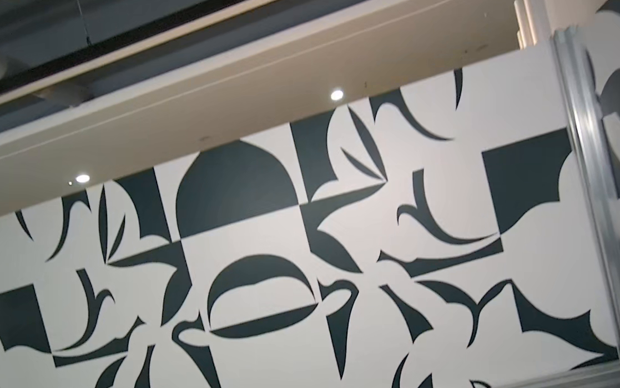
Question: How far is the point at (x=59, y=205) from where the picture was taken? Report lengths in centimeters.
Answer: about 78.0 centimeters

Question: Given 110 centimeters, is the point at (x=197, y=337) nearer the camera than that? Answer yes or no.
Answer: yes

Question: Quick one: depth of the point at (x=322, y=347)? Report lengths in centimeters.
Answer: about 64.2 centimeters

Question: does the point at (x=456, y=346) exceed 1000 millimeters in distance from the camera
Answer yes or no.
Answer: no

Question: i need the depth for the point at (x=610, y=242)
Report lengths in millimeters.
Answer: about 510 millimeters

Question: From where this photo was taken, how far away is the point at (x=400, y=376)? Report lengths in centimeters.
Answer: about 60.7 centimeters

